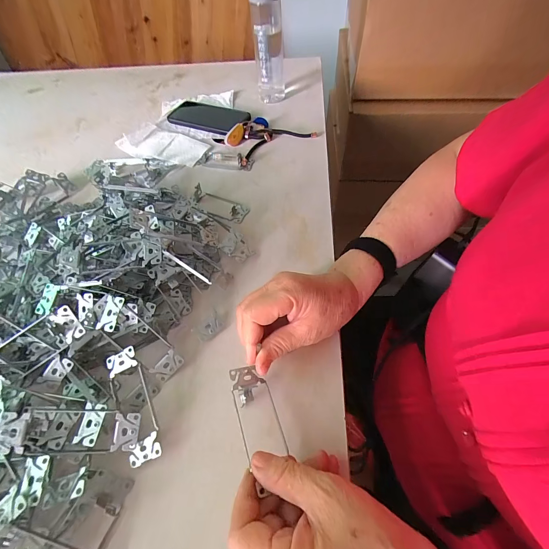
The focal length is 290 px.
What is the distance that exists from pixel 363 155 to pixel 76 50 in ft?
4.103

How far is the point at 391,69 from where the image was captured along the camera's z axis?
0.645 metres

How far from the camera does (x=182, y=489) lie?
25.2 cm

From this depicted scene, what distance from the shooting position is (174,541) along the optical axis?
0.234 m

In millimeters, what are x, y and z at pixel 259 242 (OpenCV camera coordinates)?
(-22, -45, 412)

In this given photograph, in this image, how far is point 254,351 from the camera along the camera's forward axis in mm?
271

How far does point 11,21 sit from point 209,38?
0.730 m

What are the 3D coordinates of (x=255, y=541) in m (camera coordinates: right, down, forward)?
(-0.012, 0.171, 0.184)

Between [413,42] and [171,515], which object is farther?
[413,42]

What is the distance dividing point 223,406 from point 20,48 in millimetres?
1642

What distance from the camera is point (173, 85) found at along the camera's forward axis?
667 millimetres

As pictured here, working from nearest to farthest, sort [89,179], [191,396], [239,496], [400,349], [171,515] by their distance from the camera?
[239,496], [171,515], [191,396], [400,349], [89,179]

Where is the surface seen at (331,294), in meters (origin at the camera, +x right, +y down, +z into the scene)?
(0.056, 0.020, 0.278)

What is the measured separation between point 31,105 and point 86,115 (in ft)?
0.456

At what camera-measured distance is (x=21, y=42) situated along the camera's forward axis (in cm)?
112.3

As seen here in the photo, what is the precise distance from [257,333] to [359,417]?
0.238 meters

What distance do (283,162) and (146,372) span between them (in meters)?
0.391

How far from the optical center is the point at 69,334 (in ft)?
0.910

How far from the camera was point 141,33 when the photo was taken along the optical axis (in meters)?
1.146

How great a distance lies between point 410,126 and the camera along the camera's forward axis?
0.738m

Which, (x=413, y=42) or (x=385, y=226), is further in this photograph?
(x=413, y=42)

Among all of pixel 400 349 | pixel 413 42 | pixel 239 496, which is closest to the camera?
pixel 239 496

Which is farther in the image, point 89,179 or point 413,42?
point 413,42
